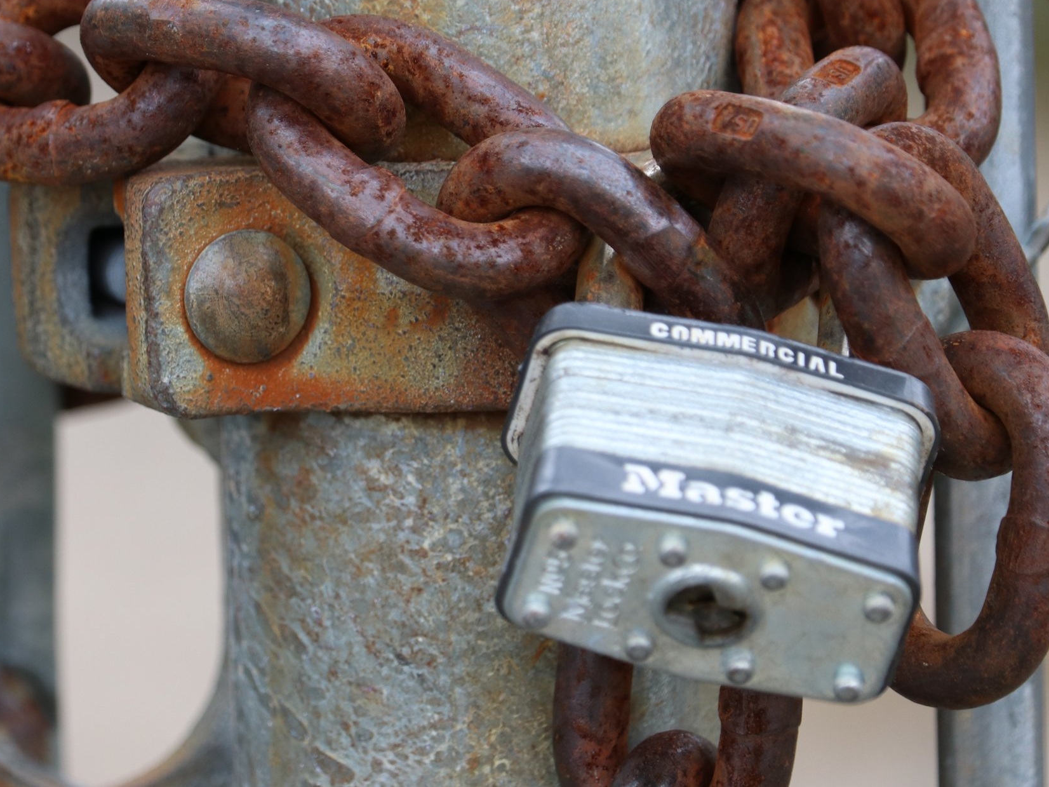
Operator: 4.2 in wide hole, the padlock at x=715, y=501 pass or not
Robot: yes
Operator: Estimate the large round bolt head at x=247, y=296's real width, not how big it looks in the image. Reply in plain English.
Robot: Maybe 0.7 in.
Operator: Estimate how far from the lens the padlock at x=715, y=501 is. Reply in plain English.
Robot: I'd estimate 9.2 in.
